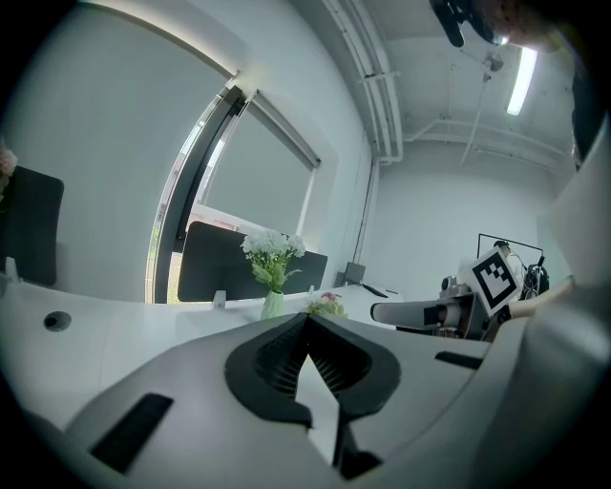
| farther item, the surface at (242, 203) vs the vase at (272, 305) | the surface at (242, 203) |
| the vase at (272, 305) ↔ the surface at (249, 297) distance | 20.2 centimetres |
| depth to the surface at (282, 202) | 89.8 centimetres |
